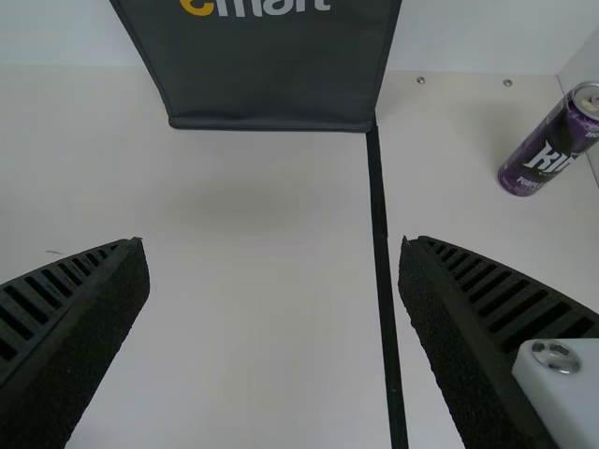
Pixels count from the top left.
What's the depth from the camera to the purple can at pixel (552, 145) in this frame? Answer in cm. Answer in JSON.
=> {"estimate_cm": 41.1}
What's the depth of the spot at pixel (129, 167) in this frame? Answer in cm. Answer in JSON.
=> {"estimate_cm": 50.8}
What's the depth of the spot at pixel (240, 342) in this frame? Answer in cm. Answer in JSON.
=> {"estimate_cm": 41.3}
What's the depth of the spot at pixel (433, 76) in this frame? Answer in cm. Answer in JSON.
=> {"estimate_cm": 59.3}
